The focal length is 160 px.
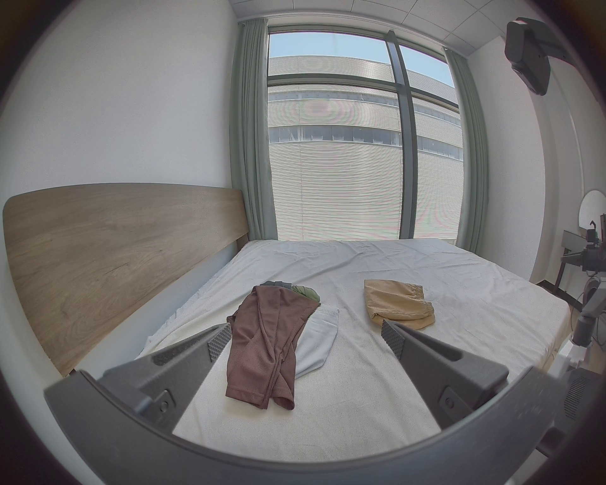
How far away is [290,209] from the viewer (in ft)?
5.022

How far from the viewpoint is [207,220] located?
2.718 feet

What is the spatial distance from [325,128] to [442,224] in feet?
5.383

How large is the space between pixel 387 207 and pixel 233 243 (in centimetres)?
148.7

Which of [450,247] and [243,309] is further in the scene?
[450,247]

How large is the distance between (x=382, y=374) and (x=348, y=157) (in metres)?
1.621

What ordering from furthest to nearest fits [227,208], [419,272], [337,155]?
[337,155] → [227,208] → [419,272]

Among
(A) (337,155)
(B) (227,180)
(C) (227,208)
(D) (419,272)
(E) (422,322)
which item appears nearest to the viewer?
(E) (422,322)

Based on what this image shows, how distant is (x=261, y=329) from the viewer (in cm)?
41.5

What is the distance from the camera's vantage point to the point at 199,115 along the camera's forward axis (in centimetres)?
73.7

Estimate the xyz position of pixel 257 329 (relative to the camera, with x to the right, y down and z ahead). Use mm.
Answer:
(-129, 243, 417)

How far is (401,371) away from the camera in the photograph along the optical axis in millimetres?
300

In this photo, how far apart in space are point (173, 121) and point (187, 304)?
86.1 cm

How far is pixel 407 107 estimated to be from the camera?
3.853 ft

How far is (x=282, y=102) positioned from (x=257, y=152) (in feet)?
2.087

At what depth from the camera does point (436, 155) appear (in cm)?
132.7

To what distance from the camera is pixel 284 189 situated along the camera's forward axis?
58.70 inches

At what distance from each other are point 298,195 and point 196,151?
0.932 meters

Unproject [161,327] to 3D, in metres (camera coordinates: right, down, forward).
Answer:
(-0.478, 0.283, 0.401)

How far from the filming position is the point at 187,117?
63.9 centimetres

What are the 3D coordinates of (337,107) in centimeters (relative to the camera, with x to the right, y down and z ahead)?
(33.4, -132.8, 130.3)

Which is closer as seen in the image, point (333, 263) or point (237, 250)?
point (333, 263)

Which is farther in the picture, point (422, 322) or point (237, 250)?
point (237, 250)
